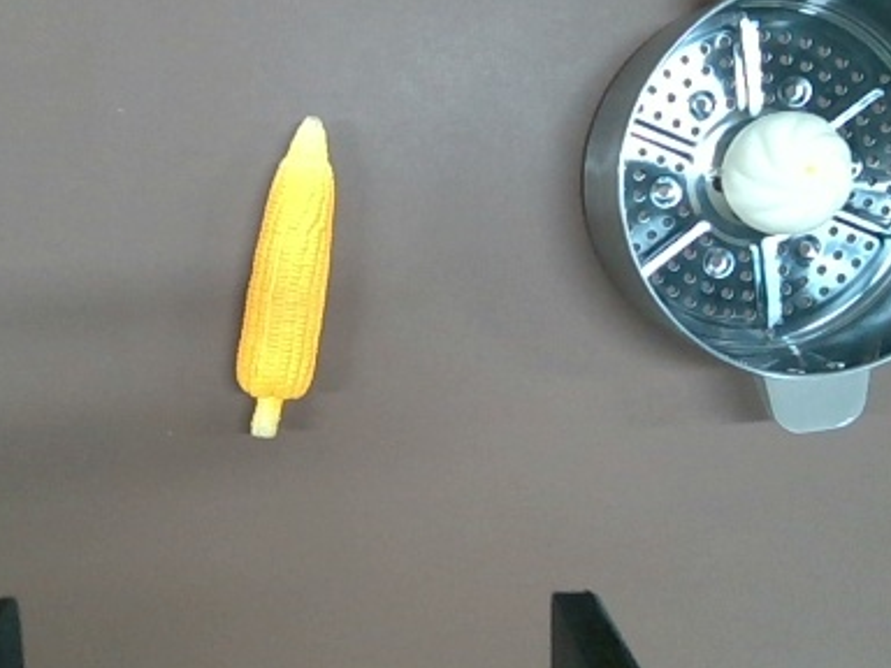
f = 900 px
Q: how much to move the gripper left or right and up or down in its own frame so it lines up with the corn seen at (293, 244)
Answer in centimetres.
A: 2.0 cm to the left, then 3.7 cm up.
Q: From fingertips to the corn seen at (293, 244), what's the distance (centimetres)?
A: 40.6 cm.
